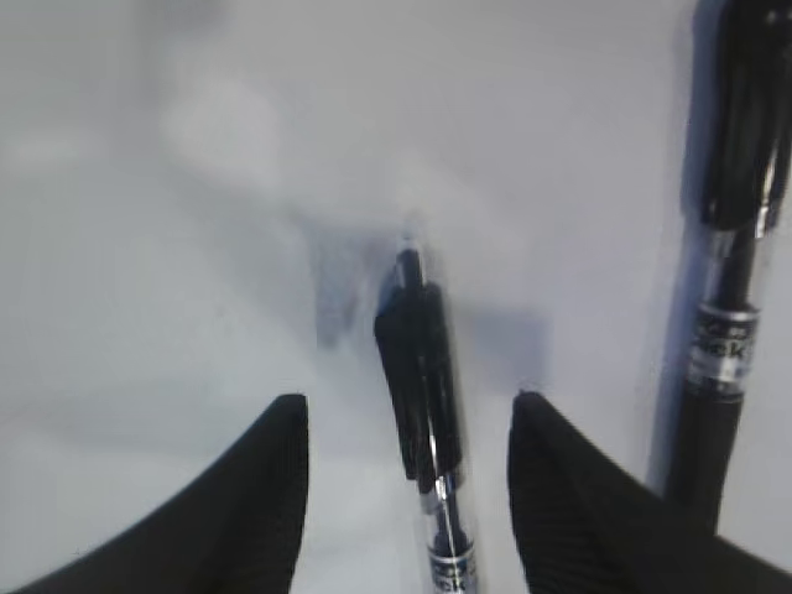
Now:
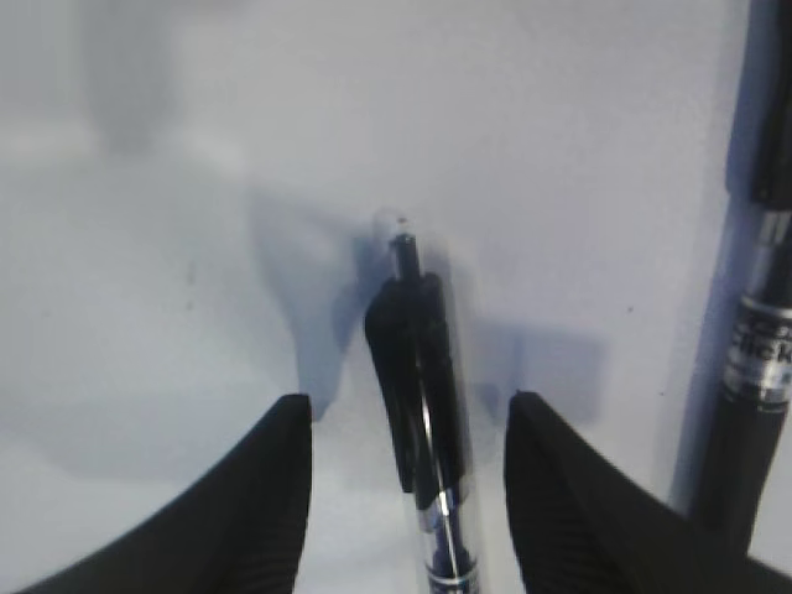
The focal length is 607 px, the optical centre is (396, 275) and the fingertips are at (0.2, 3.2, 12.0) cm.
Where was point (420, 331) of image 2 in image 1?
[422, 333]
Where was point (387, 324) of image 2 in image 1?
[394, 328]
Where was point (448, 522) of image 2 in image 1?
[447, 505]
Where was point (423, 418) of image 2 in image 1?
[426, 411]
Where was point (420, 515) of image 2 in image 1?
[422, 499]
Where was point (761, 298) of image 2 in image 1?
[714, 304]
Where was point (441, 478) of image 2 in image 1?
[440, 463]
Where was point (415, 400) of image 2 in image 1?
[419, 395]
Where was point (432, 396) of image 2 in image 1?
[433, 391]
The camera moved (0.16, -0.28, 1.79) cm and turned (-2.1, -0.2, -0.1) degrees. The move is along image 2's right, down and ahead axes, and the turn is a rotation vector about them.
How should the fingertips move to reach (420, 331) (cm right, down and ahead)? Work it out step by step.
In image 1: (422, 333)
Lens distortion: small
Without the rotation = (422, 333) rotated by (2.1, 0.2, 0.1) degrees = (424, 311)
Shift in y = 311 - 331 = -20 px
Pixels from centre = 311 - 275 = 36 px
Depth = (focal length * move down - pixels from centre * move ahead) / shift = (607 * (-0.28) - 36 * 1.79) / (-20) = (-169.96 - 64.44) / (-20) = -234.4 / (-20) = 11.7 cm
Right of the camera = (x - centre x) * depth / focal length = (420 - 396) * 11.7 / 607 = 0.5 cm
Down from the camera = (y - centre y) * depth / focal length = (331 - 275) * 11.7 / 607 = 1.1 cm
Offset = (right, down, depth) - fingertips = (0.5, 1.1, 11.7) - (0.2, 3.2, 12.0) = (0.3, -2.1, -0.3) cm
Is that point where the fingertips would close? no
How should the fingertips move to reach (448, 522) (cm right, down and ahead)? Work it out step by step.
In image 1: (447, 505)
Lens distortion: small
Without the rotation = (447, 505) rotated by (2.1, 0.2, 0.1) degrees = (448, 480)
Shift in y = 480 - 522 = -42 px
Pixels from centre = 480 - 275 = 205 px
Depth = (focal length * move down - pixels from centre * move ahead) / shift = (607 * (-0.28) - 205 * 1.79) / (-42) = (-169.96 - 366.95) / (-42) = -536.91 / (-42) = 12.8 cm
Right of the camera = (x - centre x) * depth / focal length = (448 - 396) * 12.8 / 607 = 1.1 cm
Down from the camera = (y - centre y) * depth / focal length = (522 - 275) * 12.8 / 607 = 5.2 cm
Offset = (right, down, depth) - fingertips = (1.1, 5.2, 12.8) - (0.2, 3.2, 12.0) = (0.9, 2.0, 0.8) cm
Is that point where the fingertips would close? no
